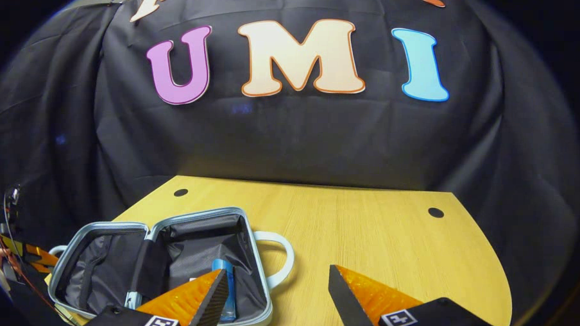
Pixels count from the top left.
[request] What's the z-distance of point (290, 68) from the camera?
[reply] Roughly 58.0 cm
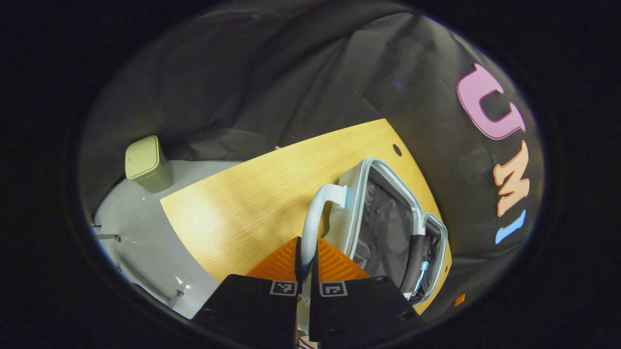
[request] What's the z-distance of point (336, 211) from the camera?
[reply] Roughly 17.9 cm
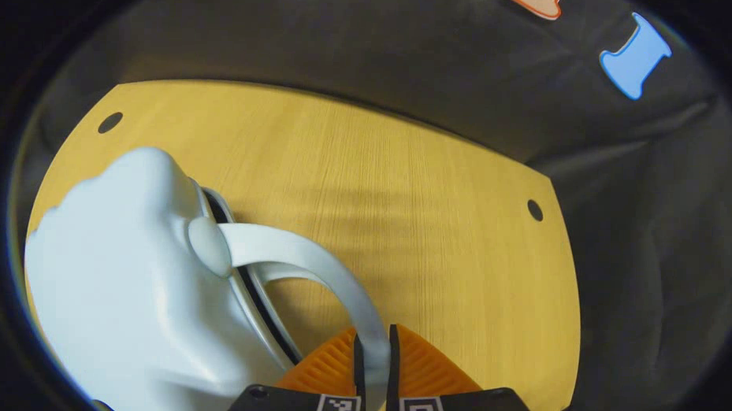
[request] What's the z-distance of point (478, 192) from the camera?
[reply] Roughly 42.2 cm
